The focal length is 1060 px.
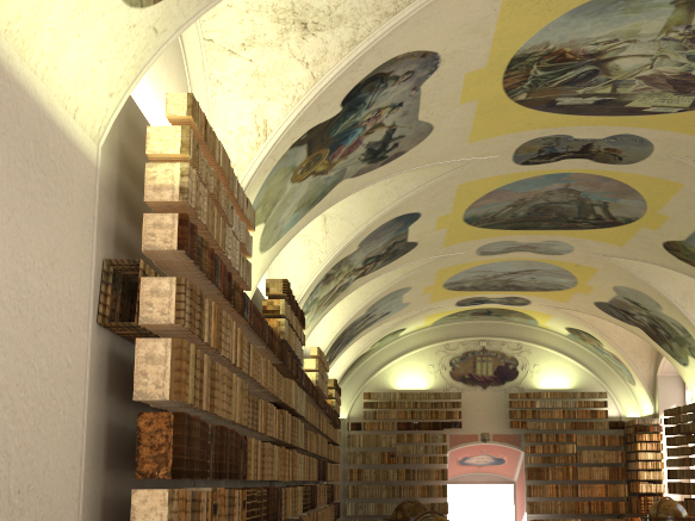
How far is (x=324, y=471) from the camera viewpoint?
2560 cm

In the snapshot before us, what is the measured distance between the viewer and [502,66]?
14.1m

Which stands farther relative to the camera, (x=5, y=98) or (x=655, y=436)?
(x=655, y=436)

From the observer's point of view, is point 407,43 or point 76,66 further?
point 407,43

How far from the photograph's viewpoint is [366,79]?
41.2ft

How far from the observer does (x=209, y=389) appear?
9.05m

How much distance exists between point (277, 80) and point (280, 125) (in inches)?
20.8

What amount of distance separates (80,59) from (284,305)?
926cm

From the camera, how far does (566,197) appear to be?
21.4 m

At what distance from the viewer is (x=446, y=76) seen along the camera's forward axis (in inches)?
544

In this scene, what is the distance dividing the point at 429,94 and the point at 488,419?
79.5 ft

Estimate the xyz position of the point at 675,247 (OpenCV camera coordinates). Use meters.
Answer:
(7.27, -0.29, 23.11)

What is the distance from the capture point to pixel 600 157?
18.8m

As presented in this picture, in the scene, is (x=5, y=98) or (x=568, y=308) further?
(x=568, y=308)

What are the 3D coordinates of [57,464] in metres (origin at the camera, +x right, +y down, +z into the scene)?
(-1.82, 1.28, 6.74)

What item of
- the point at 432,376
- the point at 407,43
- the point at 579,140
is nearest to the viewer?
the point at 407,43

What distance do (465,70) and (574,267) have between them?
14.8 m

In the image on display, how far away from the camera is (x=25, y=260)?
20.2ft

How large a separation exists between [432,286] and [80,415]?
22.8 meters

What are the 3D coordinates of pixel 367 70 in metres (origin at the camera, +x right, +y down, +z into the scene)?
(0.24, -2.21, 12.34)

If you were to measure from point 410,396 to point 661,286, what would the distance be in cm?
1199

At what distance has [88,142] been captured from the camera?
7477mm

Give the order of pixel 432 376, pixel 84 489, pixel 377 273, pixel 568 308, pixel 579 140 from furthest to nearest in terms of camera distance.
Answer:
pixel 432 376 > pixel 568 308 > pixel 377 273 > pixel 579 140 > pixel 84 489
